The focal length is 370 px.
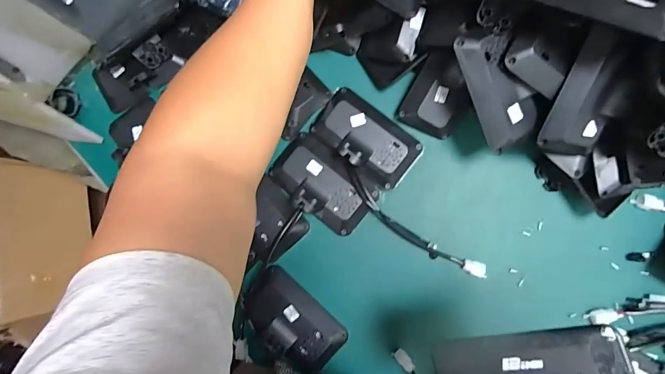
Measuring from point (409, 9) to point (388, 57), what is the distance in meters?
0.109

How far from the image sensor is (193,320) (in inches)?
8.23

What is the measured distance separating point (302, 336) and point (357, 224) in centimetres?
18.8

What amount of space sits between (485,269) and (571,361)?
0.785ft

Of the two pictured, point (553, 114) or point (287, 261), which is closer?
point (553, 114)

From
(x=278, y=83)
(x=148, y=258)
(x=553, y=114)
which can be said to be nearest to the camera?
(x=148, y=258)

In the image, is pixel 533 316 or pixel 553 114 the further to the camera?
pixel 533 316

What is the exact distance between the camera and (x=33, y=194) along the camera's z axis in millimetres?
1020

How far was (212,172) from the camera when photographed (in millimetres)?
283

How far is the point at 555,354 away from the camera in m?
0.317

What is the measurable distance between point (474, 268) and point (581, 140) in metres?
0.222

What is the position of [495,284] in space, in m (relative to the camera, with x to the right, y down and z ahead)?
(0.243, 0.145, 0.557)

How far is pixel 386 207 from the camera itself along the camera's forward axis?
1.865 feet

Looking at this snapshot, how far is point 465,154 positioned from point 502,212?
0.336 feet

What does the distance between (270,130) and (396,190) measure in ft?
0.962

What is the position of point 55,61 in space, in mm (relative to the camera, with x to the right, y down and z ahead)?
(-439, -198, 591)

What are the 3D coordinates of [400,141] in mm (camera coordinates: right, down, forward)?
(102, -68, 554)

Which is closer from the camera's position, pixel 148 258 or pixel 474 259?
pixel 148 258

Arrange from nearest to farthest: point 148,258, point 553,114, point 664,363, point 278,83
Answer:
point 148,258 → point 278,83 → point 553,114 → point 664,363

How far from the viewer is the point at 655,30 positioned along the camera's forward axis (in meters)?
0.329

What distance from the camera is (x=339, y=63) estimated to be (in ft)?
1.937

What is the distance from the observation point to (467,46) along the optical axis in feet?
1.440

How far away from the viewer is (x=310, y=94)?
576 millimetres
